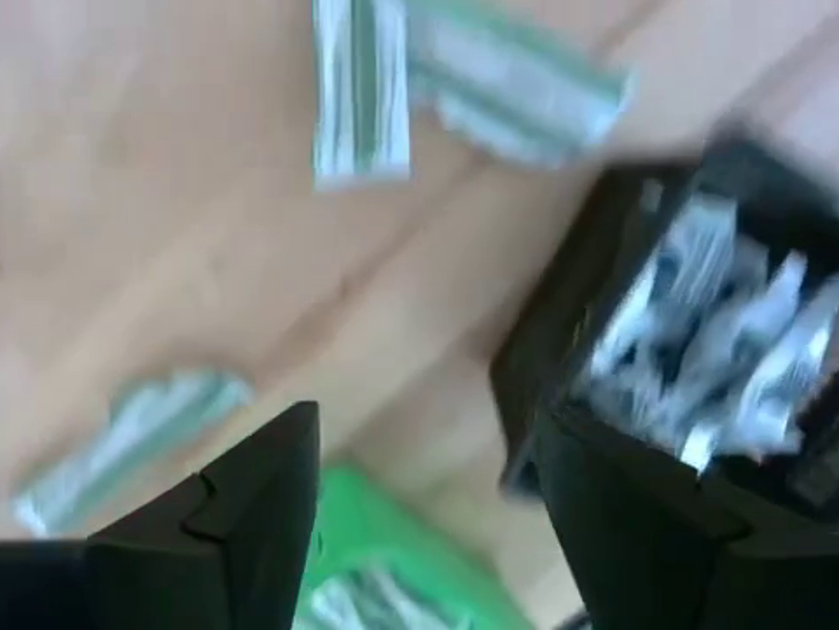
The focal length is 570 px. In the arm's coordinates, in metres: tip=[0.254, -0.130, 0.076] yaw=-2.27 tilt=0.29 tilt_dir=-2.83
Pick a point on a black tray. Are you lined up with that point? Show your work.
Black tray: at (717, 333)
Where the gripper would land: (342, 265)
Offset right in the image ≈ 0.118 m
Offset up in the image ≈ -0.024 m
Image right, in the arm's axes = (cos(yaw), sin(yaw)) = (cos(-2.27), sin(-2.27)) = (-0.644, -0.765)
Image up, in the arm's axes = (-sin(yaw), cos(yaw)) = (0.765, -0.644)
Move = offset right × image right + offset up × image up = 0.118 × (-0.644, -0.765) + (-0.024) × (0.765, -0.644) = (-0.094, -0.075) m
New position = tip + move = (0.254, -0.130) + (-0.094, -0.075) = (0.160, -0.205) m
Length of the move = √((-0.094)² + (-0.075)²) = 0.120 m
Lined up (within 0.02 m)? 0.120 ≥ 0.02, so no
